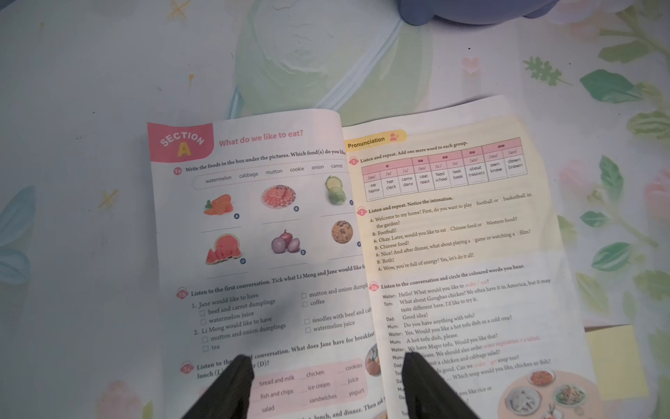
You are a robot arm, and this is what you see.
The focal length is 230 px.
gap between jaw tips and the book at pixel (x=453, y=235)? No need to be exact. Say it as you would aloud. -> fifteen centimetres
